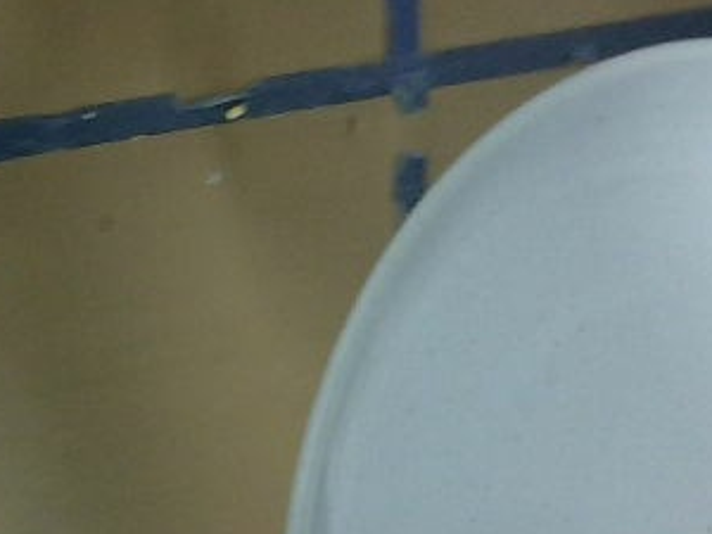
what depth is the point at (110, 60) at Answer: 260 mm
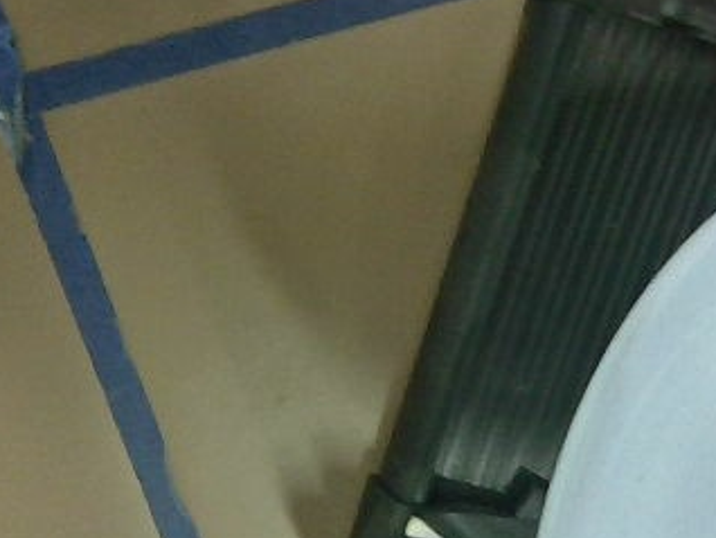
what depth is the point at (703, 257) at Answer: 181 mm
